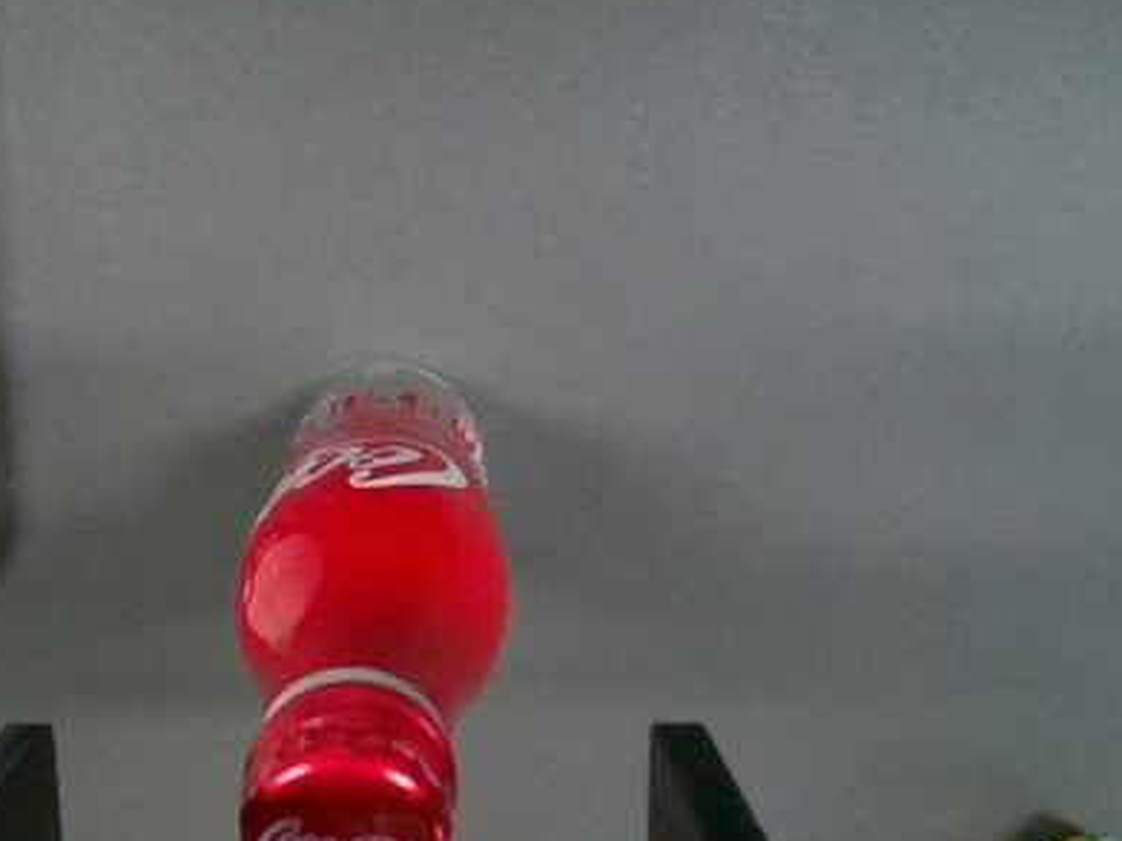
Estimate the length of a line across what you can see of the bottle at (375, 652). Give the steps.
Actual size ≈ 4.3 cm
Endpoints: (242, 652), (497, 652)
Apparent size = 497 − 242 = 255 px
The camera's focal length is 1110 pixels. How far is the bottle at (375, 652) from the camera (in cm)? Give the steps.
Depth = focal length × actual size / apparent size = 1110 × 4.3 / 255 = 18.7 cm
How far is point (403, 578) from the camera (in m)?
0.18
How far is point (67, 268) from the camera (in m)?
0.30
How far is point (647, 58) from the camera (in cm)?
29.5
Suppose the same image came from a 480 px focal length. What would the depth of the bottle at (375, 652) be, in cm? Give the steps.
Depth = focal length × actual size / apparent size = 480 × 4.3 / 255 = 8.1 cm
